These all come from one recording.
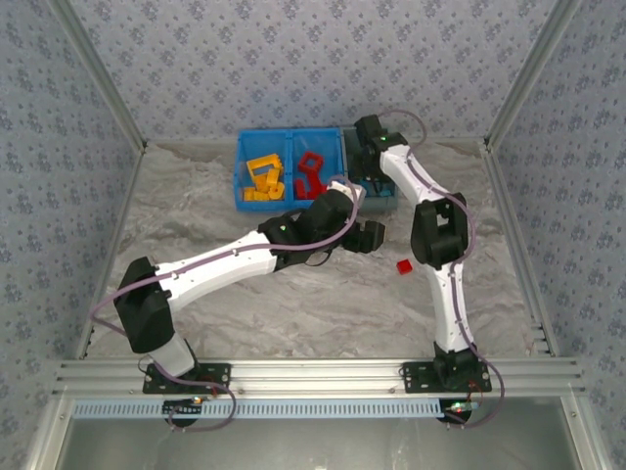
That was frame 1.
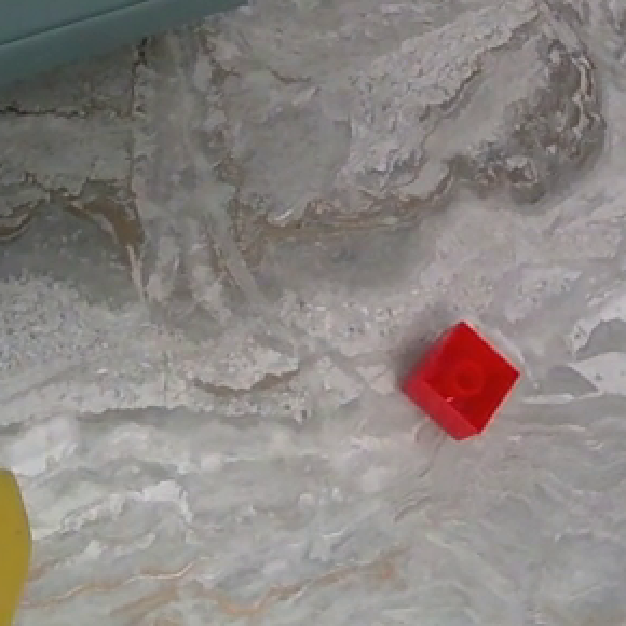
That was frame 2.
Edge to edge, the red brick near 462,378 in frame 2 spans 3.5 cm.
